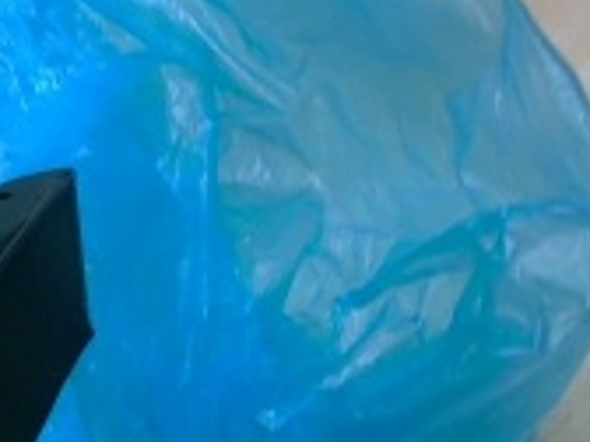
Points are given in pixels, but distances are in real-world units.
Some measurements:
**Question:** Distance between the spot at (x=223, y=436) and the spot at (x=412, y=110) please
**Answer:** About 3 in, straight-line.

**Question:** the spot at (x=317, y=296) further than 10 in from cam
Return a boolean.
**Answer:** False

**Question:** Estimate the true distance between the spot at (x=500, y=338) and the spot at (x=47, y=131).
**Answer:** About 4 in apart.

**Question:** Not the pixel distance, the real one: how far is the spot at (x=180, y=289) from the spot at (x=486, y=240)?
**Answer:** Approximately 2 in.

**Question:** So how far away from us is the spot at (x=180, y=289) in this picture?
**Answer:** It's 5 in away.

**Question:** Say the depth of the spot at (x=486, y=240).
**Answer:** I'd estimate 5 in.

